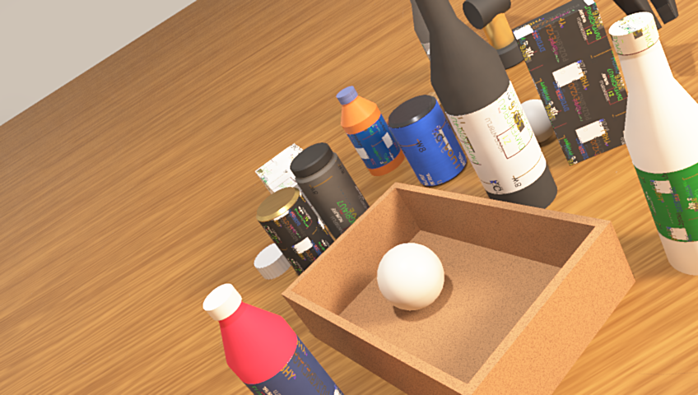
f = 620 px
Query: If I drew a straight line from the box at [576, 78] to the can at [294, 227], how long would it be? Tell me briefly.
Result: roughly 375 mm
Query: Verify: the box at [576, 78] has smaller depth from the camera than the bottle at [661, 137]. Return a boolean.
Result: false
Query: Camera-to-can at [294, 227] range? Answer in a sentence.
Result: The can at [294, 227] sits about 784 mm away.
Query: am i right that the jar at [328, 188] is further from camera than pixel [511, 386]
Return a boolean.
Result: true
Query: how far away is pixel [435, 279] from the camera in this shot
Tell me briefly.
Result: 649 mm or so.
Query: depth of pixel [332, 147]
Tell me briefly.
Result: Around 1171 mm.
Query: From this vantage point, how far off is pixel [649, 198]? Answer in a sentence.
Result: Its depth is about 522 mm.
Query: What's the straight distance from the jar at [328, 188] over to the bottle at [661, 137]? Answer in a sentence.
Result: It's about 445 mm.
